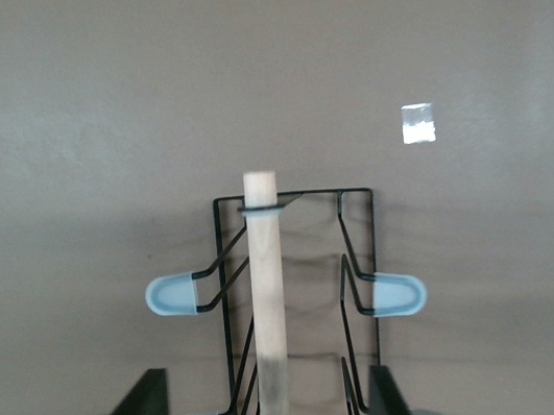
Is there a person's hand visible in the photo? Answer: No
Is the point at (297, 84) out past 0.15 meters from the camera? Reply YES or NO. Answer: YES
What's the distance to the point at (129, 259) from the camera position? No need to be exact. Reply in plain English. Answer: Roughly 0.36 meters from the viewpoint.
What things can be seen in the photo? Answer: Black wire rack with light blue tips, pale stick, small shiny square, dark gripper fingers, grey surface
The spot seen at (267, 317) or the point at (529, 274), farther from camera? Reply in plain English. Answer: The farther one is the point at (529, 274).
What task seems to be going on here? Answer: The gripper seems to be handling or placing a pale stick on a black wire rack.
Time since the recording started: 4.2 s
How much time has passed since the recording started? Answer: 4.2 s
